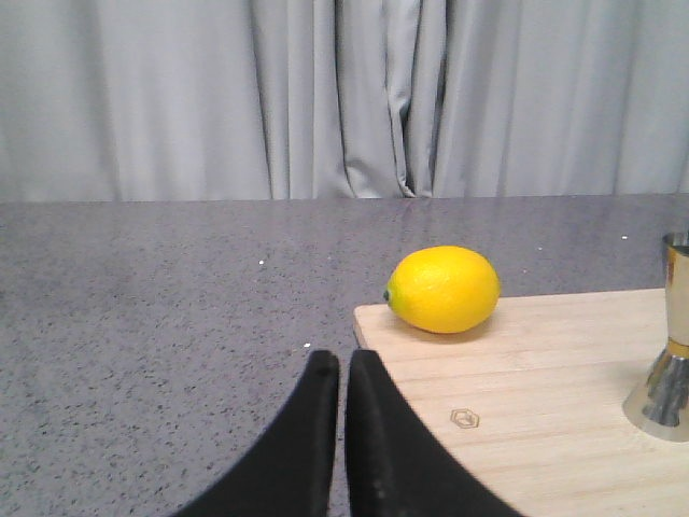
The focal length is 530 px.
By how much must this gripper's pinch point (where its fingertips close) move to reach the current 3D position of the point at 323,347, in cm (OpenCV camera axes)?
(-1.7, 5.4, 30.0)

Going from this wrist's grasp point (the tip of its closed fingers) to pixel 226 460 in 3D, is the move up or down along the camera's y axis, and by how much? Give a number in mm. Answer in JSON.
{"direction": "down", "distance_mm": 97}

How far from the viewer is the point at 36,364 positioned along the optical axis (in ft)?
1.257

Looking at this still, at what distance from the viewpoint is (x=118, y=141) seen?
68.7 centimetres

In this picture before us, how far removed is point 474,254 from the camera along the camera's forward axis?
39.9cm

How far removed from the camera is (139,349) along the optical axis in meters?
0.405

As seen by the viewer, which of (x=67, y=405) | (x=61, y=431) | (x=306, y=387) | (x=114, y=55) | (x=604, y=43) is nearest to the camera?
(x=306, y=387)

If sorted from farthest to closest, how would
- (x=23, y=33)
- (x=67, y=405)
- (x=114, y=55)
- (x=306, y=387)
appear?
(x=114, y=55) → (x=23, y=33) → (x=67, y=405) → (x=306, y=387)

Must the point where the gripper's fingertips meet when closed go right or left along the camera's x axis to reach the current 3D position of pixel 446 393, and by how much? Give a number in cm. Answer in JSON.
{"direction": "right", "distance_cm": 6.5}

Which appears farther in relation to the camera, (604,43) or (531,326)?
(604,43)

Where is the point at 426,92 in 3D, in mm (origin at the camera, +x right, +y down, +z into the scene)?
(107, -189, 699)

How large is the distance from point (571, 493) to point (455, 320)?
13.2 centimetres

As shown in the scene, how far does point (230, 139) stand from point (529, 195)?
451 millimetres

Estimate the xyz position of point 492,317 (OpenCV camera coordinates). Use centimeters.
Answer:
(11.9, 6.5, 43.1)

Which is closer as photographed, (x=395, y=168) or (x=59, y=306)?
(x=59, y=306)

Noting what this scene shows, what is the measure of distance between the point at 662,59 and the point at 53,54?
0.809m

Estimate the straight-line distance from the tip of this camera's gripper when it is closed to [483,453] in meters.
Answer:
0.213

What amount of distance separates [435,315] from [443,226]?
30.7 centimetres

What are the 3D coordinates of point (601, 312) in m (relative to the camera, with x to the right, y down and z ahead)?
(0.214, 0.064, 0.447)

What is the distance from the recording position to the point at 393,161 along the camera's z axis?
0.736 metres

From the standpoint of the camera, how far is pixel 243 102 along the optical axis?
26.77 inches

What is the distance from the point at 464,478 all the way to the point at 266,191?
68.5cm

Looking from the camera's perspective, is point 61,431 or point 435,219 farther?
point 435,219

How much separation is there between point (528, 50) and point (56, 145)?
62.4cm

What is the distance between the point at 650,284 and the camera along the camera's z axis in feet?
1.768

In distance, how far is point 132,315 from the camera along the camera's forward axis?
0.448m

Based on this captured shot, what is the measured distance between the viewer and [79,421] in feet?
1.095
